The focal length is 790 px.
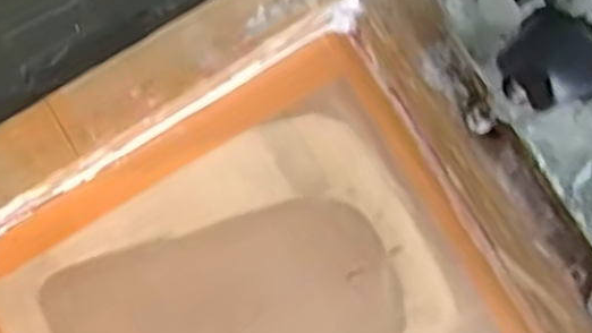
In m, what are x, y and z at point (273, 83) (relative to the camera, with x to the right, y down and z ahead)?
(-0.010, -0.036, 0.343)

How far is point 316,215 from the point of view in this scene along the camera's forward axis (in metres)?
0.338

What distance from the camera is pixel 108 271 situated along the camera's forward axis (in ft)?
1.075

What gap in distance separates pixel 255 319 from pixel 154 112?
0.095 metres

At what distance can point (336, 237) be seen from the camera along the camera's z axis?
0.337 meters

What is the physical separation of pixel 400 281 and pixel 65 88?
157mm

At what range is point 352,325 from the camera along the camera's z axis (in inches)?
13.08

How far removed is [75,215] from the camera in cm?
32.8

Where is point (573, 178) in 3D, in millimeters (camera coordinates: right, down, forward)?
(93, 4, 285)

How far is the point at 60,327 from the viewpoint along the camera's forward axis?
32.3 centimetres

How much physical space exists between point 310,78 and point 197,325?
0.376 feet

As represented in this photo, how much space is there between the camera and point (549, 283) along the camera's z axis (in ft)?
1.028

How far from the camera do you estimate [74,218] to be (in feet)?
1.076

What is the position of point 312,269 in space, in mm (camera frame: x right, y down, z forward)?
(6, 42, 334)

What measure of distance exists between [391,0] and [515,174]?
8.2 cm

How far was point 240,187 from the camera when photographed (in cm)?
33.8

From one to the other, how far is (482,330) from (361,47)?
12.6 cm
